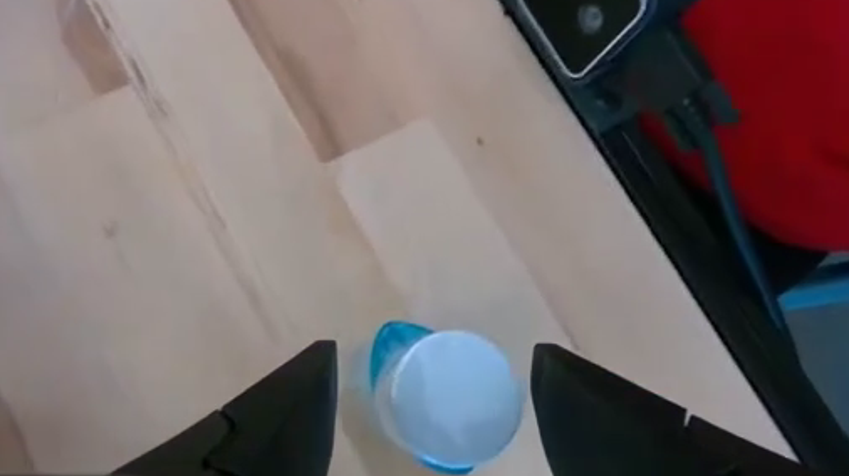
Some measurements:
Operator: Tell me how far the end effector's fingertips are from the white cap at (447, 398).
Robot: 1.4 cm.
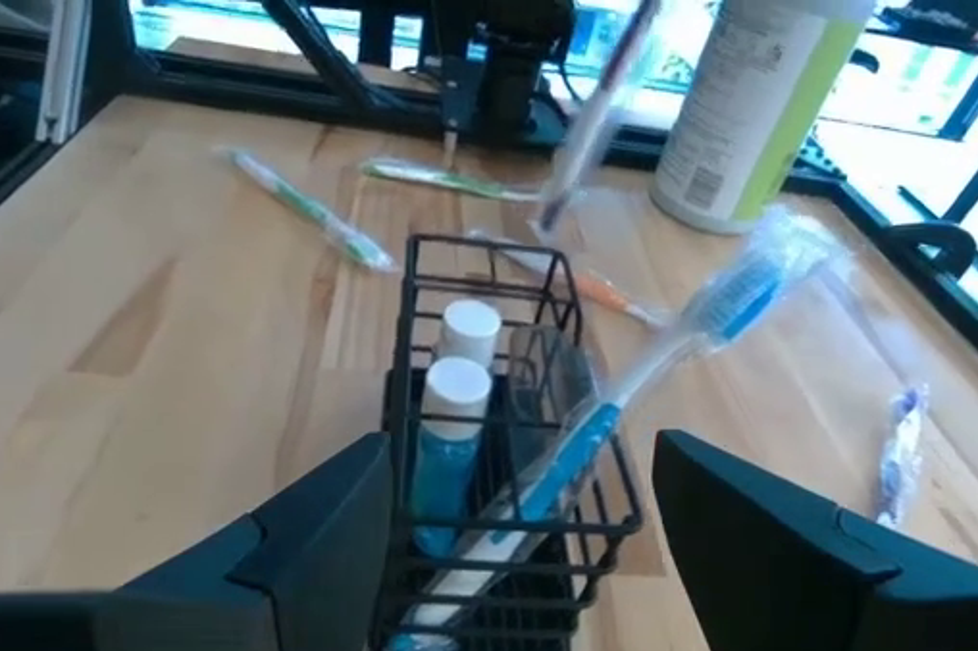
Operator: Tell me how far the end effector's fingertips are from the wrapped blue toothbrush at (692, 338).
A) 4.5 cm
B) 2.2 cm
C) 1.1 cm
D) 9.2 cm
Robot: D
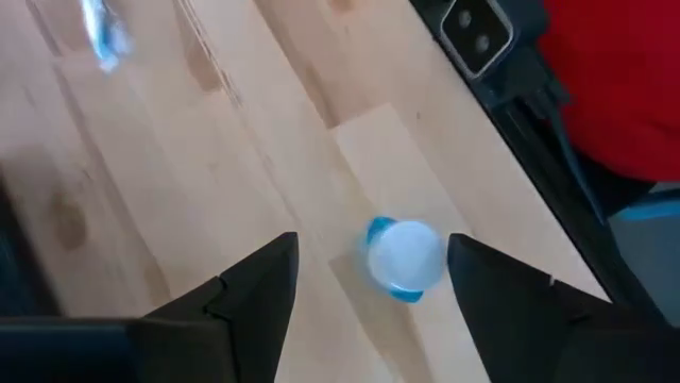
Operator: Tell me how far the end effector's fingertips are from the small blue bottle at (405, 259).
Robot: 1.6 cm.
